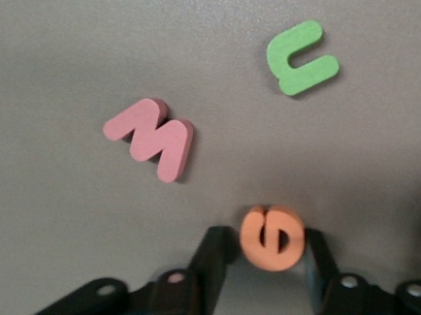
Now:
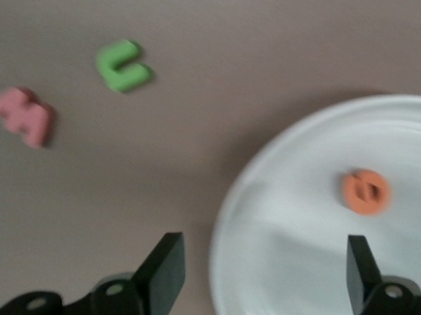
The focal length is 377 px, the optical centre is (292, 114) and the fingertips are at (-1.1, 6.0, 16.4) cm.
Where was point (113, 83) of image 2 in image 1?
[286, 83]
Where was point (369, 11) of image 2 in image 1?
out of view
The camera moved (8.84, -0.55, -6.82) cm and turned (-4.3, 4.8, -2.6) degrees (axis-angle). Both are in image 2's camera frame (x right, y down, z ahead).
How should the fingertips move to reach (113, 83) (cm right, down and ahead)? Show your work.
In image 1: (286, 83)
Lens distortion: small
Without the rotation = (286, 83) rotated by (4.3, -4.8, 2.6) degrees = (256, 53)
Disparity in x = 256 - 113 = 143 px
Pixels from centre = 256 - 292 = -36 px
Depth = (focal length × move right - pixels from centre × move ahead) / disparity = (377 × 8.84 - (-36) × (-6.82)) / 143 = (3332.68 - 245.52) / 143 = 3087.16 / 143 = 21.6 cm
Right of the camera = (x - centre x) × depth / focal length = (113 - 292) × 21.6 / 377 = -10.3 cm
Down from the camera = (y - centre y) × depth / focal length = (83 - 114) × 21.6 / 377 = -1.8 cm
Offset = (right, down, depth) - fingertips = (-10.3, -1.8, 21.6) - (-1.1, 6.0, 16.4) = (-9.2, -7.8, 5.2) cm
Would the fingertips close on that exact spot? no
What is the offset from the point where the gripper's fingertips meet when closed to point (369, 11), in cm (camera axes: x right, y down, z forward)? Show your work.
In image 1: out of view, so can't triangulate
Estimated depth ≈ 20.9 cm
Right of the camera = (x - centre x) × depth / focal length = (369 - 292) × 20.9 / 377 = 4.3 cm
Down from the camera = (y - centre y) × depth / focal length = (11 - 114) × 20.9 / 377 = -5.7 cm
Offset = (right, down, depth) - fingertips = (4.3, -5.7, 20.9) - (-1.1, 6.0, 16.4) = (5.4, -11.7, 4.5) cm
Would the fingertips close on that exact spot? no
